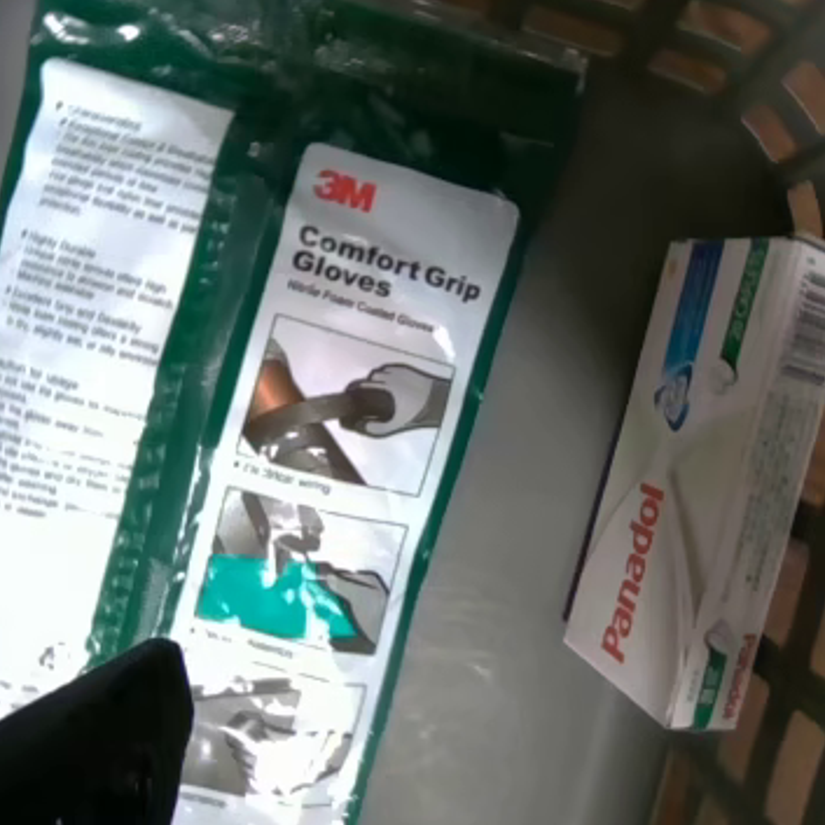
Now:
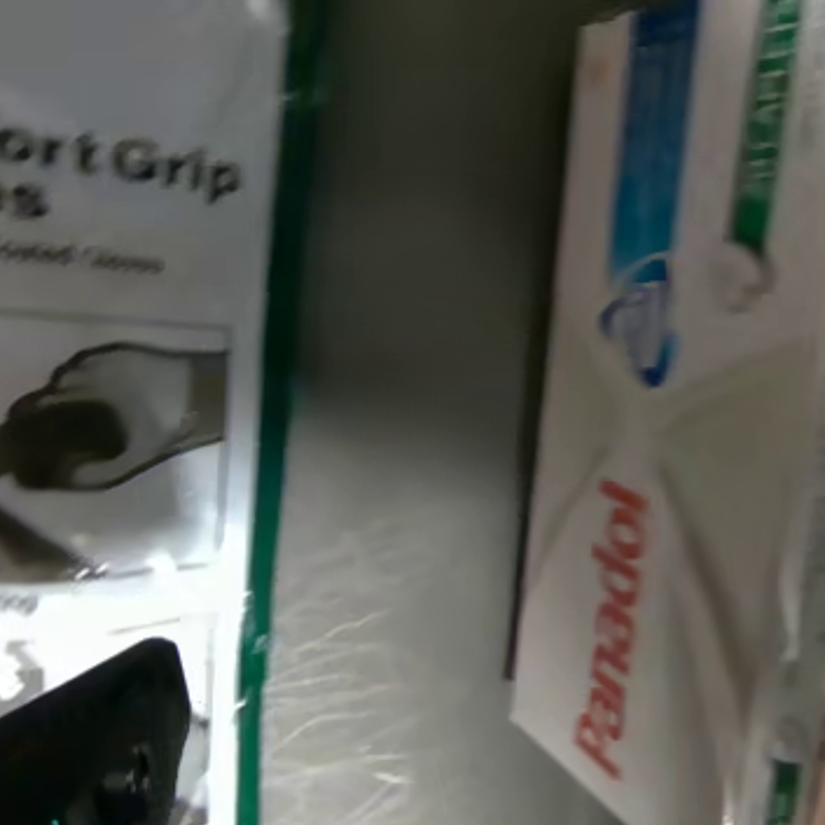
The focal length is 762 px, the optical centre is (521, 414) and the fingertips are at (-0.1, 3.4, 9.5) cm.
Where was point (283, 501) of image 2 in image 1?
[459, 470]
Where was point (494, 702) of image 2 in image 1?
[554, 632]
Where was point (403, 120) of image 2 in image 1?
[565, 276]
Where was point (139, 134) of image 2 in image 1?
[439, 265]
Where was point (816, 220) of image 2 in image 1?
[760, 352]
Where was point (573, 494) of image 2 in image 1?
[624, 493]
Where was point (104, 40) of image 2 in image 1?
[435, 221]
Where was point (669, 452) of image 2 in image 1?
[677, 467]
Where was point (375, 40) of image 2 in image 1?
[559, 236]
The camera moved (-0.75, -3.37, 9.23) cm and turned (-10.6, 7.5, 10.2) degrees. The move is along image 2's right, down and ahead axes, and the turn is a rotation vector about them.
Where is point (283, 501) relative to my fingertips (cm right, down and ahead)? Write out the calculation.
Same point in image 1: (459, 470)
Lens distortion: small
With the camera's turn undone = (459, 470) rotated by (10.6, -7.5, -10.2) degrees = (355, 348)
Disparity in y = 348 − 501 = -153 px
Pixels from centre = 348 − 414 = -66 px
Depth = (focal length × move down − pixels from centre × move ahead) / disparity = (762 × (-3.37) − (-66) × 9.23) / (-153) = (-2567.94 − (-609.18)) / (-153) = -1958.76 / (-153) = 12.8 cm
Right of the camera = (x − centre x) × depth / focal length = (283 − 521) × 12.8 / 762 = -4.0 cm
Down from the camera = (y − centre y) × depth / focal length = (501 − 414) × 12.8 / 762 = 1.5 cm
From the fingertips = (right, down, depth) − fingertips = (-4.0, 1.5, 12.8) − (-0.1, 3.4, 9.5) = (-3.9, -1.9, 3.3) cm
Would closing now pinch that exact spot? no
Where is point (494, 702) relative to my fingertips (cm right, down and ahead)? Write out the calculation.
Same point in image 1: (554, 632)
Lens distortion: small
With the camera's turn undone = (554, 632) rotated by (10.6, -7.5, -10.2) degrees = (479, 486)
Disparity in y = 486 − 702 = -216 px
Pixels from centre = 486 − 414 = 72 px
Depth = (focal length × move down − pixels from centre × move ahead) / disparity = (762 × (-3.37) − 72 × 9.23) / (-216) = (-2567.94 − 664.56) / (-216) = -3232.5 / (-216) = 15.0 cm
Right of the camera = (x − centre x) × depth / focal length = (494 − 521) × 15.0 / 762 = -0.5 cm
Down from the camera = (y − centre y) × depth / focal length = (702 − 414) × 15.0 / 762 = 5.7 cm
From the fingertips = (right, down, depth) − fingertips = (-0.5, 5.7, 15.0) − (-0.1, 3.4, 9.5) = (-0.4, 2.3, 5.5) cm
Would closing now pinch that exact spot? no
